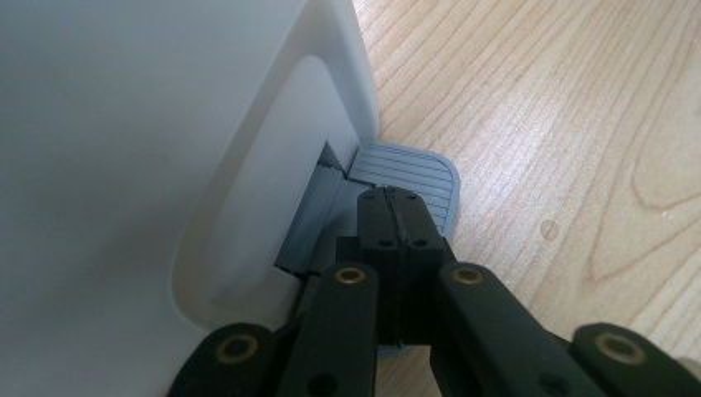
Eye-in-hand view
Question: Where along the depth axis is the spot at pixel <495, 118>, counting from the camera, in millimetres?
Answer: 132 mm or so.

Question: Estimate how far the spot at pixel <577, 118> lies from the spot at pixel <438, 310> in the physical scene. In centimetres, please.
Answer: Best guess: 9.6 cm.

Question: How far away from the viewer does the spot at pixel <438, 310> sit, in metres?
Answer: Its depth is about 0.071 m.

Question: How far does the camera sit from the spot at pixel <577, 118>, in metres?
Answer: I'd say 0.124 m.

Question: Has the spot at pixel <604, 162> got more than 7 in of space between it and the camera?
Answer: No

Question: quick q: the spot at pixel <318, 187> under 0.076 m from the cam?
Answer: No

